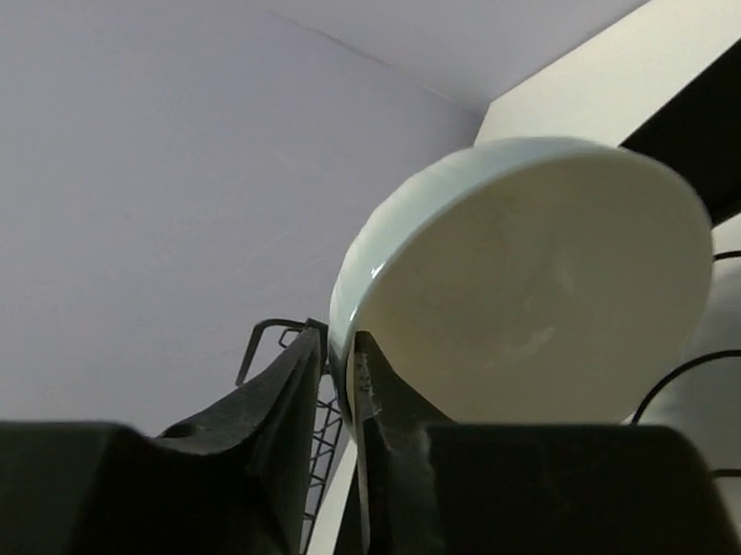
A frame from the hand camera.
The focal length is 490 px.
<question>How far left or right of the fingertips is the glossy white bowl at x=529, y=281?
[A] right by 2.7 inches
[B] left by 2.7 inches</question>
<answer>A</answer>
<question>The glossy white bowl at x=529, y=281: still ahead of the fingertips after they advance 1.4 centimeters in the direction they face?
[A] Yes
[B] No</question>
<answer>A</answer>
